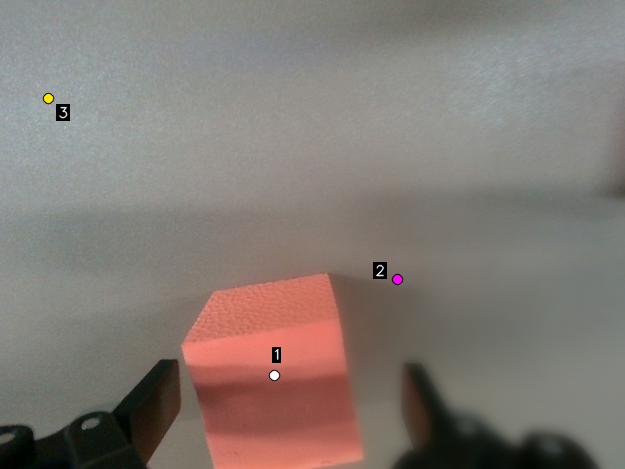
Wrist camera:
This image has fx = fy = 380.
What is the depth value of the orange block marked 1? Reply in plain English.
It's about 137 mm away.
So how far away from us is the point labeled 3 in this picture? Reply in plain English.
Roughly 169 mm.
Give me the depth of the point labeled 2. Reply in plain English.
That's 194 mm.
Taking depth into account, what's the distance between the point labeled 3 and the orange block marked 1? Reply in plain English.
Just about 158 mm.
